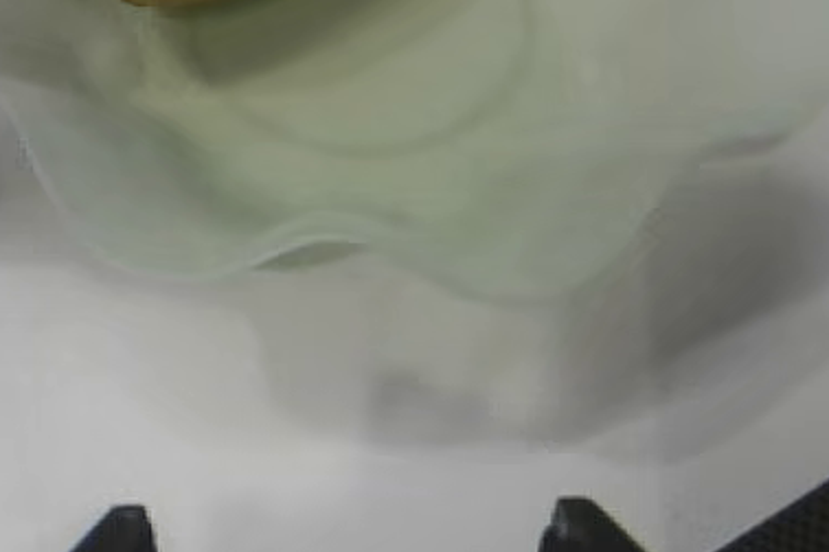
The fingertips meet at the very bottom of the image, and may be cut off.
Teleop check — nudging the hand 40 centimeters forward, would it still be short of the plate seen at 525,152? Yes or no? no
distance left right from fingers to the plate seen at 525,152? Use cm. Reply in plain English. Something like 4.8 centimeters right.
